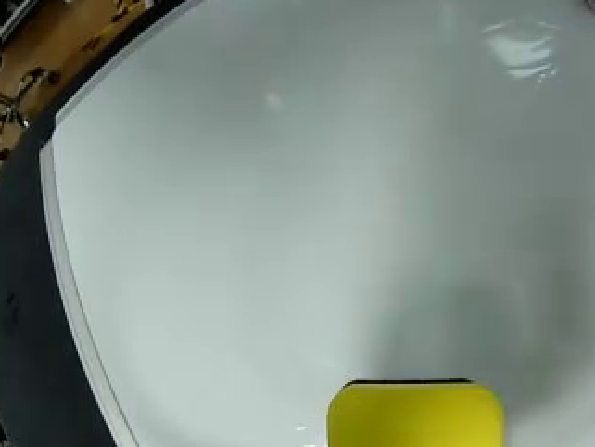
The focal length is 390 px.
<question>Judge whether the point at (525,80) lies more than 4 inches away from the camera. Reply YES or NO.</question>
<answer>YES</answer>
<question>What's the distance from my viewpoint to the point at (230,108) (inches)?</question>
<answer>Depth: 8.3 inches.</answer>
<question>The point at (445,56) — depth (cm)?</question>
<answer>18.0 centimeters from the camera.</answer>
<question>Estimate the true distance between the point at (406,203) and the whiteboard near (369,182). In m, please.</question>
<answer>They're about 0.019 meters apart.</answer>
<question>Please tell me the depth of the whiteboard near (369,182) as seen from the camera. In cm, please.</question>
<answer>Close to 17.3 centimeters.</answer>
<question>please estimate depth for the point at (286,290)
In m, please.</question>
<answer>It's about 0.173 meters away.</answer>
